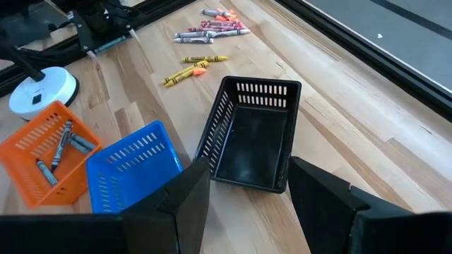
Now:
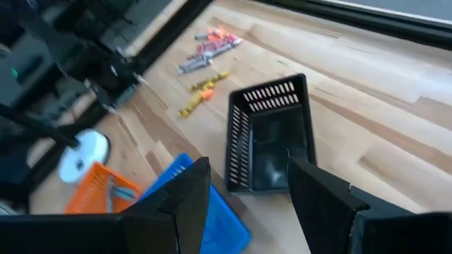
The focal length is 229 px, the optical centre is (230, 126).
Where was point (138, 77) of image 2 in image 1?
[131, 30]
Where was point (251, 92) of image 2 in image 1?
[245, 83]
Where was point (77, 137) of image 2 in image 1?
[44, 70]
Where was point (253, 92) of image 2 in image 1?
[246, 84]
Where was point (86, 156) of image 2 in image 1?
[48, 92]
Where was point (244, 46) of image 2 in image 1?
[249, 37]
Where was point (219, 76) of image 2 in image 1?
[216, 58]
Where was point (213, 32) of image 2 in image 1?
[223, 13]
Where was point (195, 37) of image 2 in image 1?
[203, 11]
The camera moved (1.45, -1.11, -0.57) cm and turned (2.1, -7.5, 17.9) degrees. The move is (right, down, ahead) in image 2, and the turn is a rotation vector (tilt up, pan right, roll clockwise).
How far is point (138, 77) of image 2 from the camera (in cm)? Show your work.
In image 1: (131, 30)
Lens distortion: small
Corrected for the turn = (131, 30) rotated by (-2.1, 7.5, -17.9) degrees = (144, 72)
Shift in x = 144 - 138 = 6 px, too small to triangulate
Estimated depth: about 57.2 cm
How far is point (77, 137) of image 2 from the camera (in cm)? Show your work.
In image 1: (44, 70)
Lens distortion: small
Corrected for the turn = (44, 70) rotated by (-2.1, 7.5, -17.9) degrees = (84, 133)
Shift in x = 84 - 77 = 7 px, too small to triangulate
Estimated depth: about 54.2 cm
